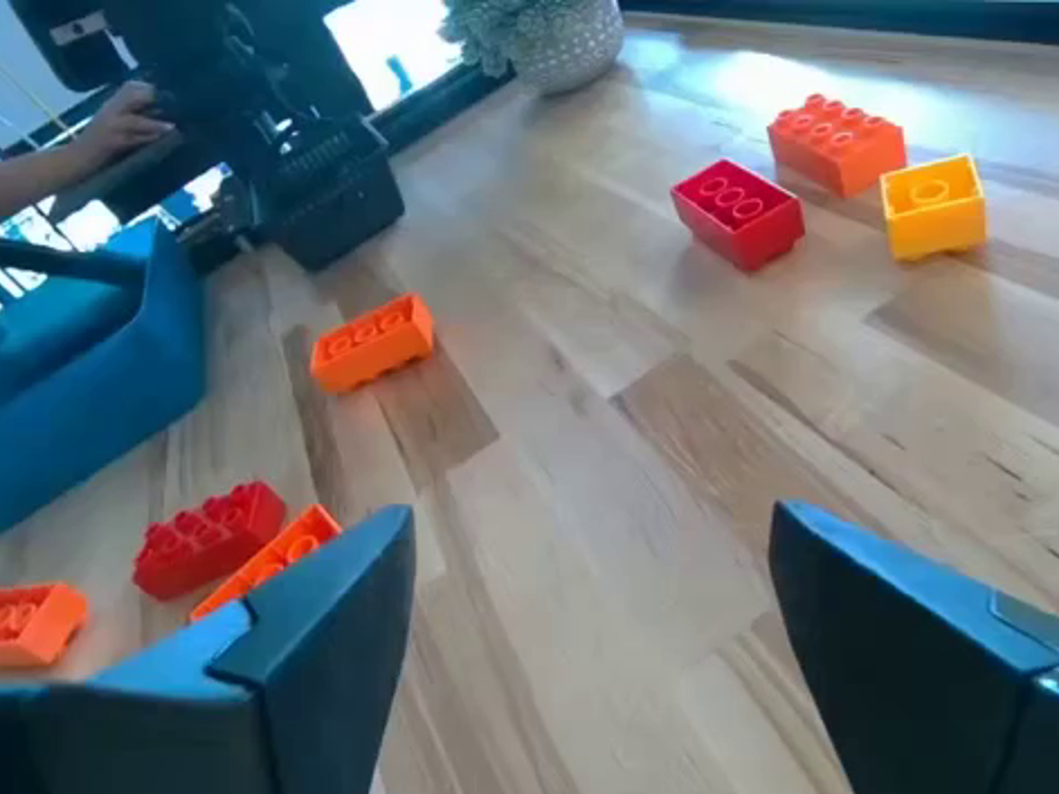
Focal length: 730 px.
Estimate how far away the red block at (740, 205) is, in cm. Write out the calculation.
Physical size ≈ 3.7 cm
Edges: (712, 245), (761, 178)
Size in pixels = sqrt((761 - 712)^2 + (245 - 178)^2) = 83 px
Depth = focal length * physical size / size in pixels = 730 * 3.7 / 83 = 32.5 cm
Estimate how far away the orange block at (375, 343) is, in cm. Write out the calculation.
Physical size ≈ 6.8 cm
Edges: (314, 373), (430, 318)
Size in pixels = sqrt((430 - 314)^2 + (373 - 318)^2) = 128 px
Depth = focal length * physical size / size in pixels = 730 * 6.8 / 128 = 38.8 cm
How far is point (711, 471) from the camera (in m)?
0.252
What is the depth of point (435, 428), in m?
0.339
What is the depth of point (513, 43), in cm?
54.3
